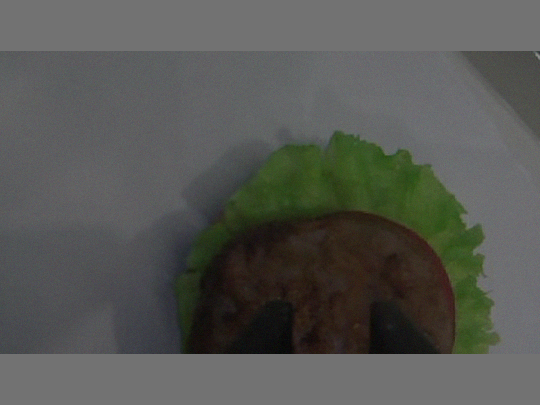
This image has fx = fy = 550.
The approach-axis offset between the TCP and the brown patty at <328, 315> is 3.7 centimeters.
